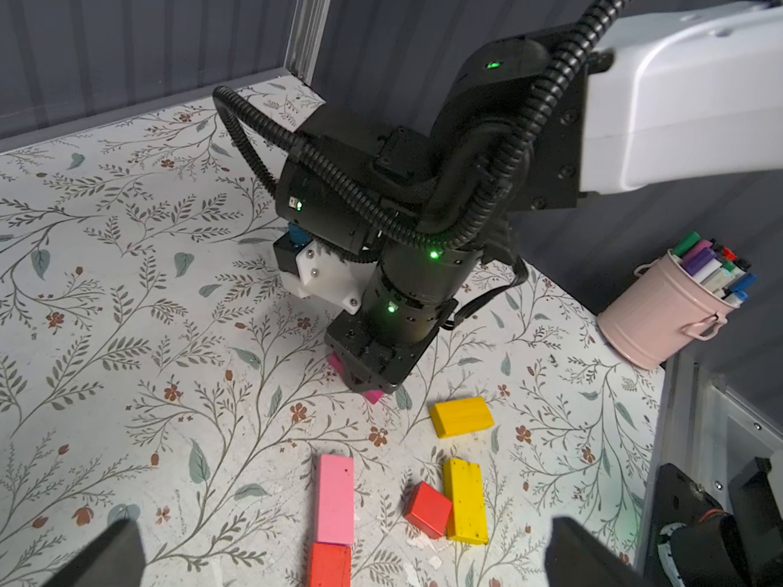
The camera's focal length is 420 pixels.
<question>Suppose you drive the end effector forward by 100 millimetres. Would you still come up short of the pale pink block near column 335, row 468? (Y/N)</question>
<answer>Y</answer>
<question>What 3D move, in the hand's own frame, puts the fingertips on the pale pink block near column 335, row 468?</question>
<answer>4 millimetres to the left; 175 millimetres down; 180 millimetres forward</answer>
